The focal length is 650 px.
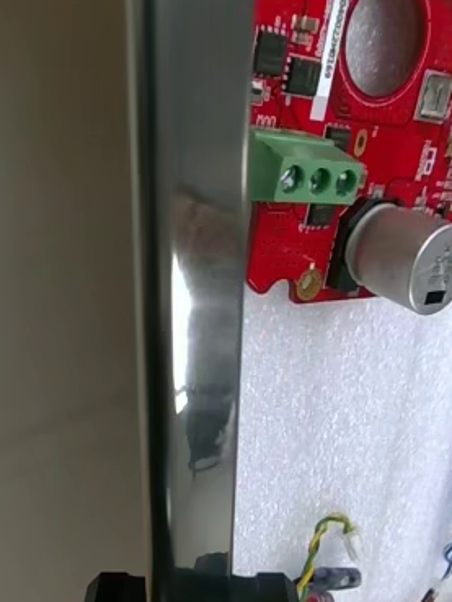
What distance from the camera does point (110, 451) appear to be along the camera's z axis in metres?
0.163

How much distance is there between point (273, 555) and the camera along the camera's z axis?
21.8cm

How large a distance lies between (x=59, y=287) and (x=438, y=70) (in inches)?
4.31

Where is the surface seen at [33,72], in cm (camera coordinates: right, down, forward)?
(-3.6, -4.2, 11.6)

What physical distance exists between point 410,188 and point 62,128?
0.096 m

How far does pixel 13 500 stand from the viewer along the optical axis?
15.2cm

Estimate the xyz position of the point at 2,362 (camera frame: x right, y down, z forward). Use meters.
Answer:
(-0.048, 0.013, 0.135)

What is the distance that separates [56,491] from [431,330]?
139 millimetres

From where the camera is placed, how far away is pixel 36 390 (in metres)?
0.143

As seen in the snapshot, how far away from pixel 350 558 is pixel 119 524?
0.113 meters

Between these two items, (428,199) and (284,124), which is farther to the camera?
(428,199)

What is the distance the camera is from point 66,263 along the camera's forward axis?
13.5 centimetres

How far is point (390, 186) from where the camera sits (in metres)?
0.170

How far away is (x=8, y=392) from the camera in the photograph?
0.139m

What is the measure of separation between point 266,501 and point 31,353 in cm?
10.1

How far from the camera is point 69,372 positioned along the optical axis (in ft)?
0.480

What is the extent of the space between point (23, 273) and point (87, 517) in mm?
73

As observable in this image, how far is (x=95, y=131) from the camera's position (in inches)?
5.02

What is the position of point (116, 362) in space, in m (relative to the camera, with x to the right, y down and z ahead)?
(-0.026, 0.015, 0.153)
